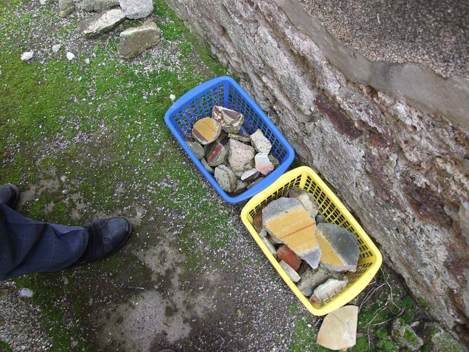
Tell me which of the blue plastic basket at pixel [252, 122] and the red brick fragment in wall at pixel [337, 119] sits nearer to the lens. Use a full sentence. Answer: Of the blue plastic basket at pixel [252, 122] and the red brick fragment in wall at pixel [337, 119], the lower depth value goes to the red brick fragment in wall.
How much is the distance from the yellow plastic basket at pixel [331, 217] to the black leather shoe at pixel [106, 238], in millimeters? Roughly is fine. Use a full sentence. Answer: distance from the yellow plastic basket at pixel [331, 217] to the black leather shoe at pixel [106, 238] is roughly 633 mm
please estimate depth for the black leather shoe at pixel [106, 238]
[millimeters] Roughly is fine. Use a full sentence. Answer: The distance from the camera to the black leather shoe at pixel [106, 238] is 1150 mm.
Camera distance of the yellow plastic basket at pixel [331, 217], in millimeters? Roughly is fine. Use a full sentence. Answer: The distance from the camera to the yellow plastic basket at pixel [331, 217] is 1165 mm.
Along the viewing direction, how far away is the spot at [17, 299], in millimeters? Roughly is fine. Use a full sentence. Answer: From where the picture was taken, the spot at [17, 299] is about 1183 mm away.
